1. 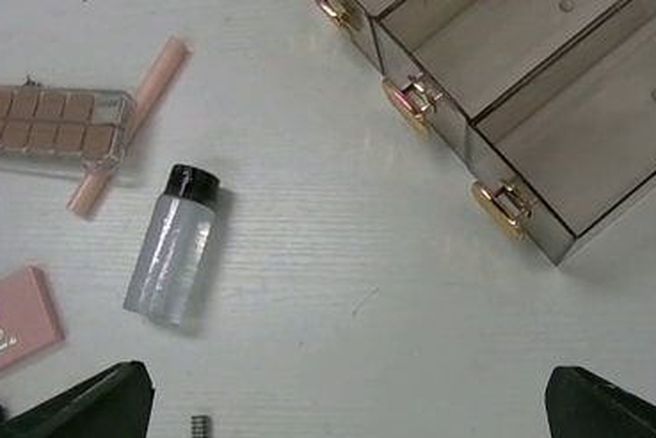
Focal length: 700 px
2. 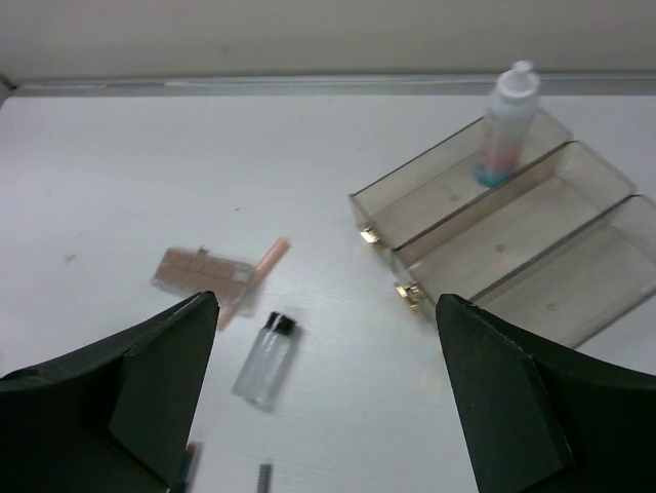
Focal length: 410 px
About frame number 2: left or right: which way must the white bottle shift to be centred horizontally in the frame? left
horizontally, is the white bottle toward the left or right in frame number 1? left
